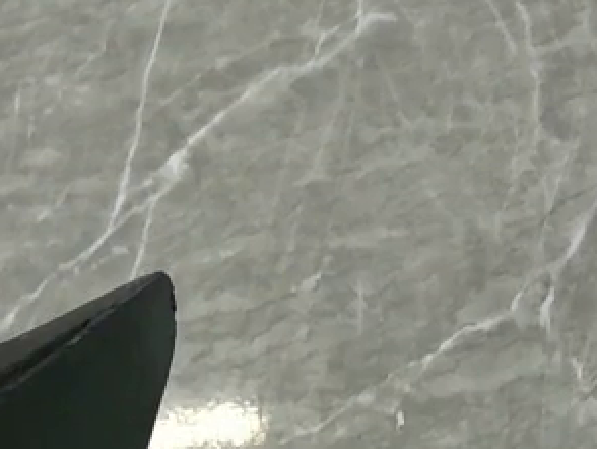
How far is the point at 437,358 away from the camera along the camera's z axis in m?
0.396

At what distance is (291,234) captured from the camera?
0.432 metres

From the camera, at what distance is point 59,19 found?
50.4cm

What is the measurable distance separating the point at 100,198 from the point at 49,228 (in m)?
0.031

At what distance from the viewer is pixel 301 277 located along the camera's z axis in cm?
42.3

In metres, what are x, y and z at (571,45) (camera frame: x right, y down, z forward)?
(0.155, -0.102, 0.434)

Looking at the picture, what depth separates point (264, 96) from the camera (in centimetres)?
46.1

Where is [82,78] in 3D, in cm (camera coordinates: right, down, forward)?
(-12.4, -8.6, 48.8)

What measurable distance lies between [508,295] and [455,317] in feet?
0.096

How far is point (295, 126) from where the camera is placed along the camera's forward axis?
451 mm

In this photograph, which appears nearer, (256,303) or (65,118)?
(256,303)

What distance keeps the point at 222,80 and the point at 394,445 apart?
0.225 m

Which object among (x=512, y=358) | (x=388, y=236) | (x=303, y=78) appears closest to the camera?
(x=512, y=358)

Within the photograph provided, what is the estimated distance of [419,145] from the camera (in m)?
0.433

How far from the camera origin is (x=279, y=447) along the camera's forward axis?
39.8 centimetres

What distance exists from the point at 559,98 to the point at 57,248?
0.285 metres

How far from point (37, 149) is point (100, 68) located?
0.059 meters

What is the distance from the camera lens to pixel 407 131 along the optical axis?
43.7 centimetres

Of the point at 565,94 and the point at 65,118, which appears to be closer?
the point at 565,94

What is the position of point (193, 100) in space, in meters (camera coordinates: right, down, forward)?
(-0.058, -0.071, 0.468)

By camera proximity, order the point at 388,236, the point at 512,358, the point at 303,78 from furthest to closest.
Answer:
the point at 303,78
the point at 388,236
the point at 512,358

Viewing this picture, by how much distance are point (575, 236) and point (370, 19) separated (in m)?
0.174

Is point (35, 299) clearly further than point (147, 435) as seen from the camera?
Yes
